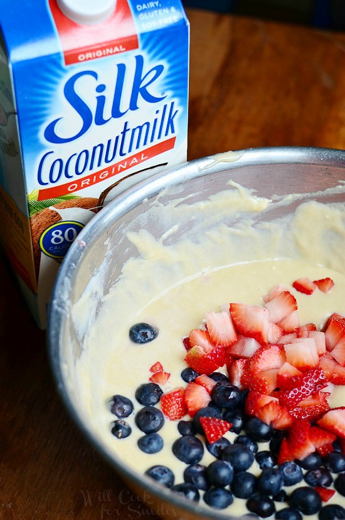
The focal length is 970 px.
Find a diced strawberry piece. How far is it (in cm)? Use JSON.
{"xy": [303, 387], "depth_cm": 48.6}
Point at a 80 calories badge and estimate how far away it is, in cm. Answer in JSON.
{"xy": [59, 238], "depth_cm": 50.9}
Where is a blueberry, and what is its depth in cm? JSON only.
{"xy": [188, 449], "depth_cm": 46.7}
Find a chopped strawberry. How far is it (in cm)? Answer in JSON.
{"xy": [251, 321], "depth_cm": 51.7}
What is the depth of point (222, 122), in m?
0.658
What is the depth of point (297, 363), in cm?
49.8
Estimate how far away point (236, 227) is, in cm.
56.9
